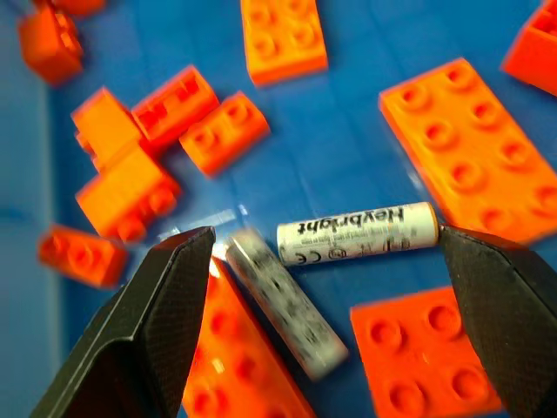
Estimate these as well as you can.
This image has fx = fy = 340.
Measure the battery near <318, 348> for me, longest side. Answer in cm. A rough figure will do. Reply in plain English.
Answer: Roughly 5 centimetres at its longest.
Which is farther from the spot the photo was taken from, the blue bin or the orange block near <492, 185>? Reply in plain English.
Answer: The blue bin is further.
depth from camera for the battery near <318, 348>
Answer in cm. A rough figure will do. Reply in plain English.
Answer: Maybe 10 centimetres.
